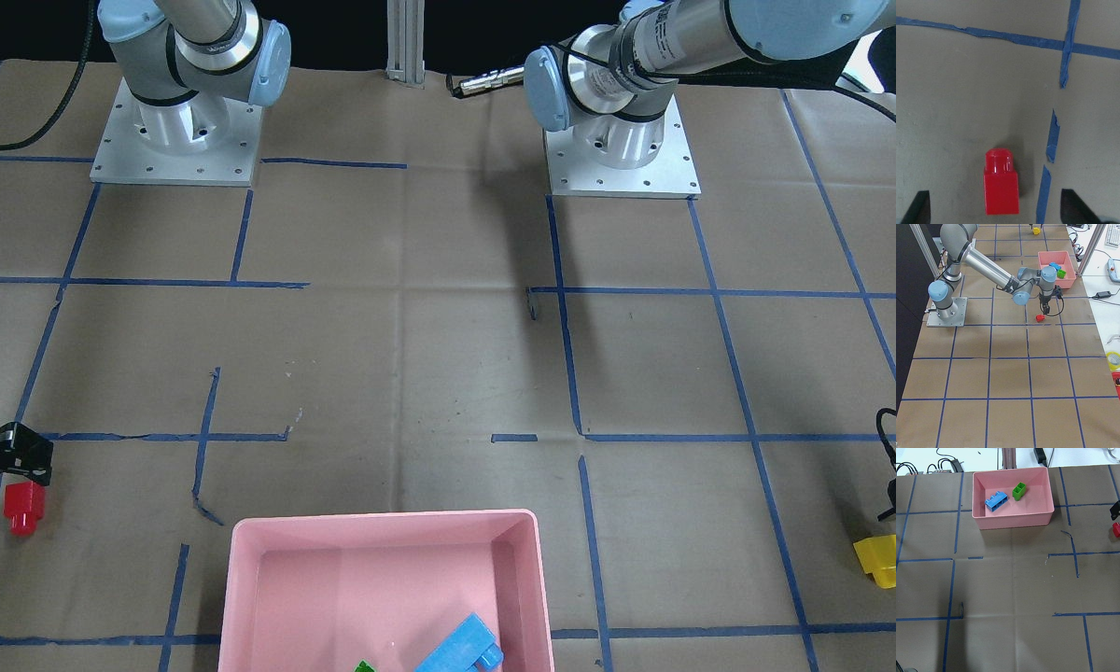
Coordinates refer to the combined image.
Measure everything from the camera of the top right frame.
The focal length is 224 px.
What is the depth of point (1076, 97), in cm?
22.8
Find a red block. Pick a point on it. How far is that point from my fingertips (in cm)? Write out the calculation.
Where the fingertips would meet: at (994, 195), depth ~ 16.0 cm
Red block: at (1001, 188), depth ~ 20.3 cm
Ahead = object depth - fingertip depth = 20.3 - 16.0 = 4.3 cm
Right of the fingertips ~ 0.9 cm
Down from the fingertips ~ 0.9 cm
Distance = sqrt(ahead**2 + right**2 + down**2) = sqrt(4.3**2 + 0.9**2 + 0.9**2) = 4.5 cm
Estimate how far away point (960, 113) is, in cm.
23.3
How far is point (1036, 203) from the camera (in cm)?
23.5
